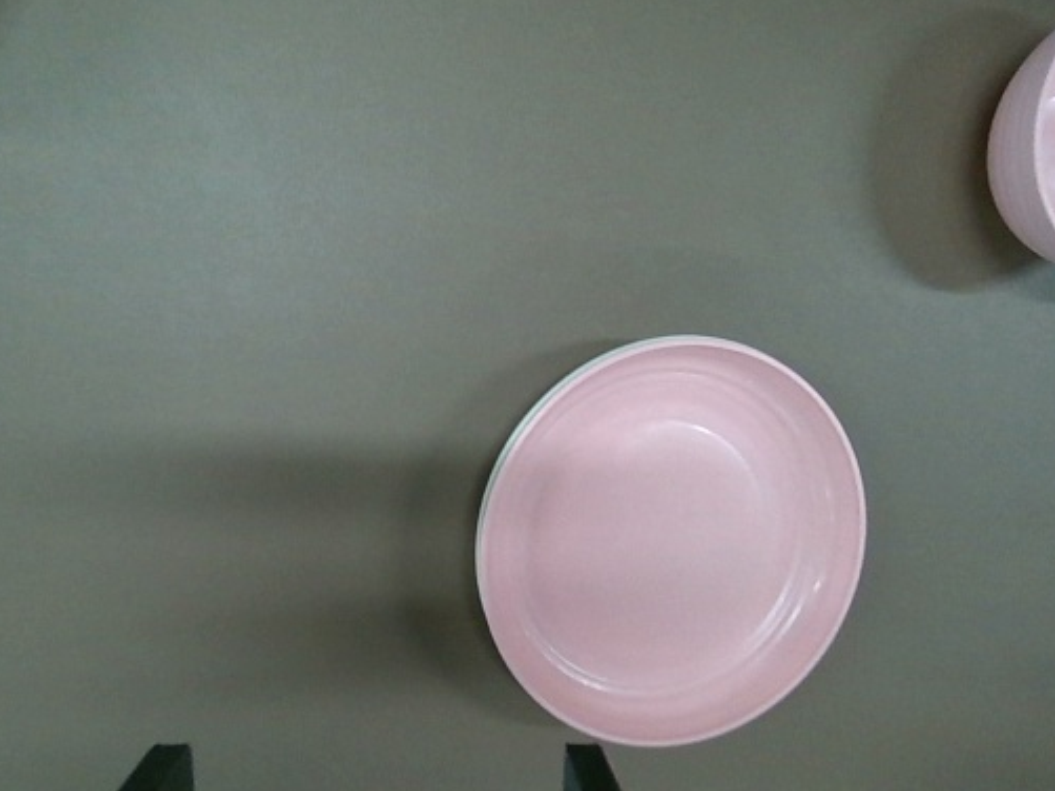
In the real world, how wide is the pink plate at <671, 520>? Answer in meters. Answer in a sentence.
The breadth of the pink plate at <671, 520> is about 0.196 m.
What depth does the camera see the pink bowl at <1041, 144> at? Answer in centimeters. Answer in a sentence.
The distance from the camera to the pink bowl at <1041, 144> is 36.2 cm.
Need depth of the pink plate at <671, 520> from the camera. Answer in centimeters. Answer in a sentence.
The camera sees the pink plate at <671, 520> at a depth of 40.6 cm.
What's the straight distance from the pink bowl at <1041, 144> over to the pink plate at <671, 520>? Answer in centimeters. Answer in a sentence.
The pink plate at <671, 520> lies at a distance from the pink bowl at <1041, 144> of about 23.4 cm.
